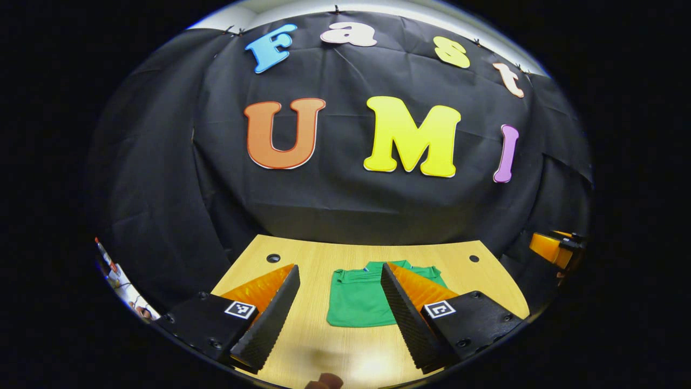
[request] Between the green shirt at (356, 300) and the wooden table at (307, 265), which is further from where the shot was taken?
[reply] The wooden table.
